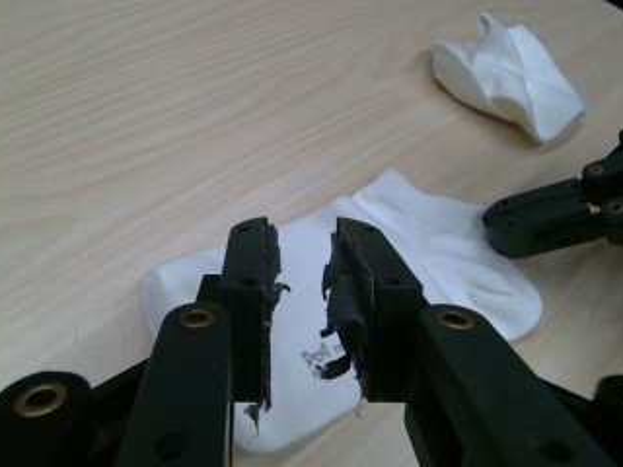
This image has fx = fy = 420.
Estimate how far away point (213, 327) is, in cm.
6.7
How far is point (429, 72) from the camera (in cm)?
28.6
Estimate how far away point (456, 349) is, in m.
0.064
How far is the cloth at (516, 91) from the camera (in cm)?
26.2
